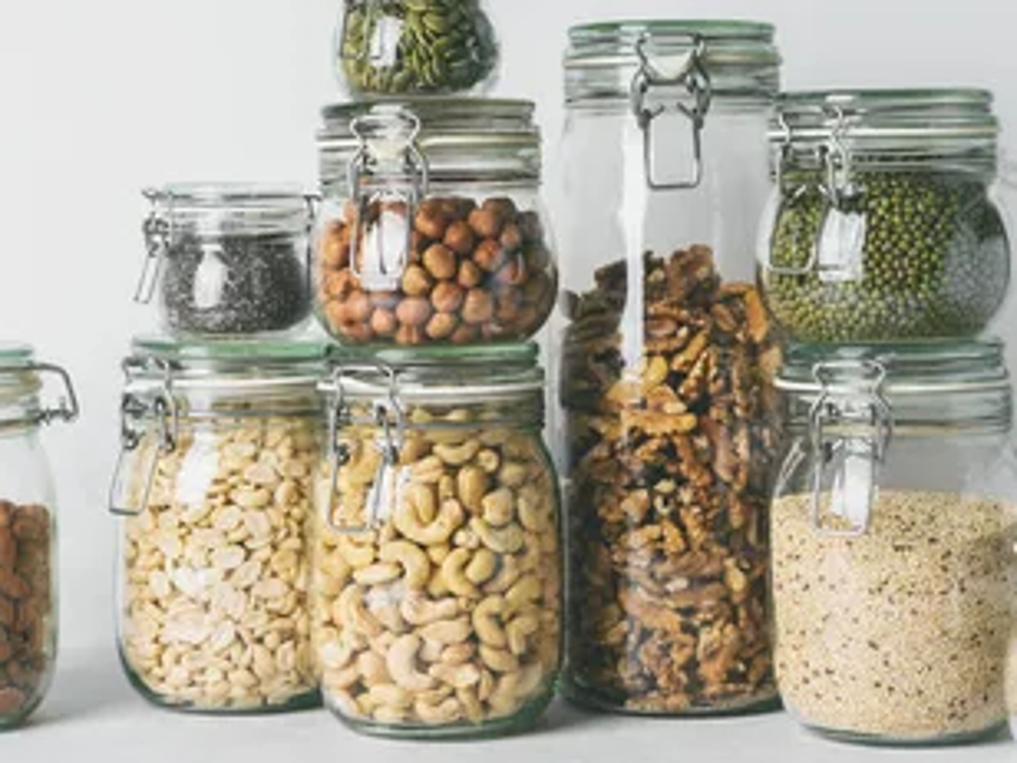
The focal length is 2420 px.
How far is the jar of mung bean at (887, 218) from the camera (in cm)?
131.2
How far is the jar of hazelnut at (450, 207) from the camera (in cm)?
134.9
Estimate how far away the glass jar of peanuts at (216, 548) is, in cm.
140.7
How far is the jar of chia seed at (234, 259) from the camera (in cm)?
143.4
